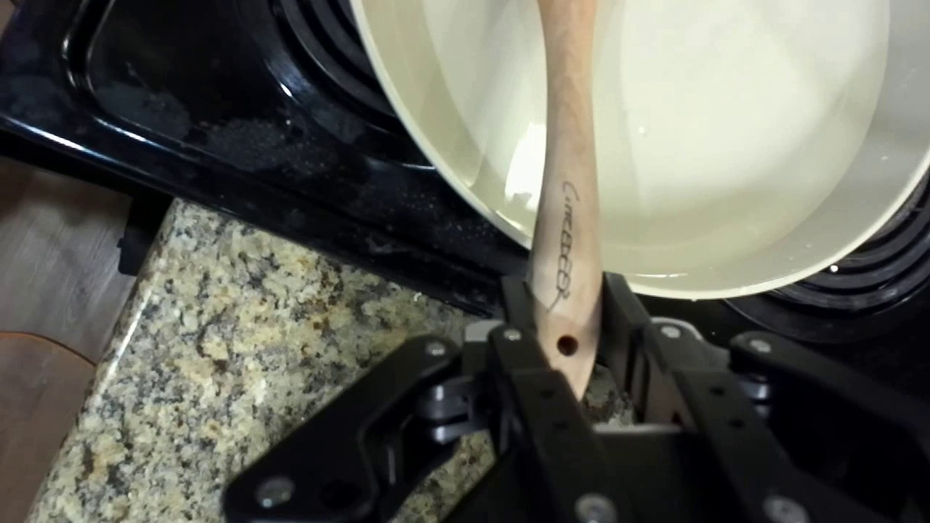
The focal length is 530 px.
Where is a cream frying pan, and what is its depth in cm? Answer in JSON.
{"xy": [763, 99], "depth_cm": 27.5}
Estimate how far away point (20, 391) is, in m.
1.00
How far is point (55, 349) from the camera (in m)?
1.01
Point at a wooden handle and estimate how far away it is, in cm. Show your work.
Position in the image: (567, 277)
Edge pixels: (540, 199), (597, 199)
Span in the image = 597 - 540 = 57 px
Real span ≈ 1.9 cm
Depth = focal length · real span / span in the image = 530 · 1.9 / 57 = 17.7 cm
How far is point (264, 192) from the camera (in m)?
0.23
